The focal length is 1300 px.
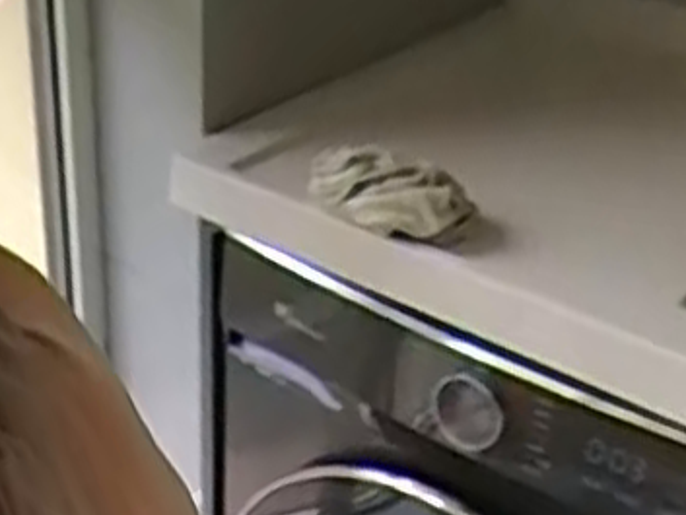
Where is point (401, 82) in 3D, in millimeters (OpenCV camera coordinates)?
(60, -184, 1376)

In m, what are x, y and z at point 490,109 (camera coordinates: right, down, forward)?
(0.155, -0.156, 1.393)

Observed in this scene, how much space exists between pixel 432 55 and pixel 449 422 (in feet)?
1.886

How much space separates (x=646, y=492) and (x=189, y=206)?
482 millimetres

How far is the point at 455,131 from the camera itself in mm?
1364

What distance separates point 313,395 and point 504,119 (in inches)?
15.24

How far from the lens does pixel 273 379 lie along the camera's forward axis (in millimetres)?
1205

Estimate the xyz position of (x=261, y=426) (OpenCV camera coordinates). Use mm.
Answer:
(-79, 163, 1252)

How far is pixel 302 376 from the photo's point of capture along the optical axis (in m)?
1.196

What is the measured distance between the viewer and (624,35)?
143.4cm

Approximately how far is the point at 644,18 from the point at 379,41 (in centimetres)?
29.6

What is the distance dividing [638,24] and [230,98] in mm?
488

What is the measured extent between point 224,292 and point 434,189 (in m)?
0.275

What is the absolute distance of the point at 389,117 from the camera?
1.348m

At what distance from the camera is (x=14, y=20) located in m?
1.145

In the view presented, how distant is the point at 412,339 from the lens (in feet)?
3.970

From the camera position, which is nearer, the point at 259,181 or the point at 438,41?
the point at 259,181

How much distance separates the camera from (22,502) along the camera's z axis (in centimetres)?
29.4

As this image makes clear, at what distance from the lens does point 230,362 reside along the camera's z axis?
1211 mm
